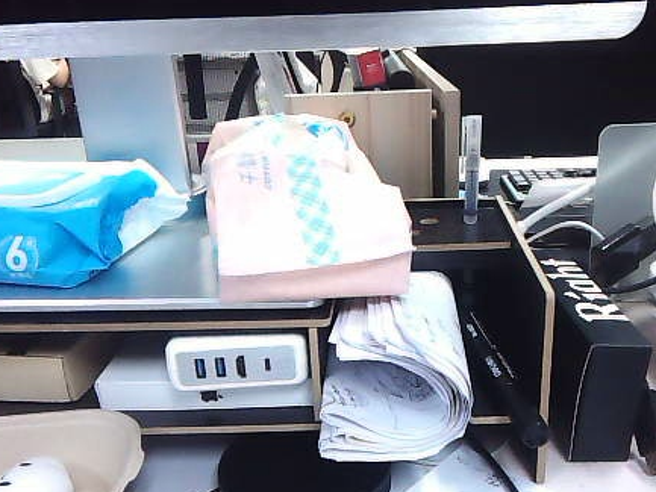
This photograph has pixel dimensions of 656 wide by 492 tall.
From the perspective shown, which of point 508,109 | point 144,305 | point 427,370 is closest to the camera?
point 427,370

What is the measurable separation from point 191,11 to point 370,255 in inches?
6.70

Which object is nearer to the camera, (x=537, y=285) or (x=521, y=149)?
(x=537, y=285)

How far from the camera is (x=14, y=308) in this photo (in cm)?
39.1

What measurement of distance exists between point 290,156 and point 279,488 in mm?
188

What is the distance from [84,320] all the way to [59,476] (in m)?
0.085

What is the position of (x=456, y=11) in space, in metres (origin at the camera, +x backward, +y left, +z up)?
(-0.381, -0.072, 0.130)

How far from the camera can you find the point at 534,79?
0.837 meters

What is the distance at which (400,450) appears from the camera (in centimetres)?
36.0

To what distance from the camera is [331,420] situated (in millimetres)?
367

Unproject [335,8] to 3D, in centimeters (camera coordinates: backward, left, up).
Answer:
(-38.7, -0.4, 13.2)

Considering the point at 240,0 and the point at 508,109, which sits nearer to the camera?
the point at 240,0

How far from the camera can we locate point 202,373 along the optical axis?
15.54 inches

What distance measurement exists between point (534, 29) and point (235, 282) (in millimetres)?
214

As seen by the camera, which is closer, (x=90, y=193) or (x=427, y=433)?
(x=427, y=433)

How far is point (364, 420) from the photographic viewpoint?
0.366m

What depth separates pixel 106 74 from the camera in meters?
0.507

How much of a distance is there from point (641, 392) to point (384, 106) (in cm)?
29.3

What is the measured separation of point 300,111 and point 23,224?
0.241 m

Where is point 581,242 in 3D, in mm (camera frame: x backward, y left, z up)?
(-617, -231, 3)

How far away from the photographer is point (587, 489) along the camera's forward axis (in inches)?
15.55

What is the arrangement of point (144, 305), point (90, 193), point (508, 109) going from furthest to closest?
point (508, 109), point (90, 193), point (144, 305)

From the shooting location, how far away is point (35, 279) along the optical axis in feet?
1.300
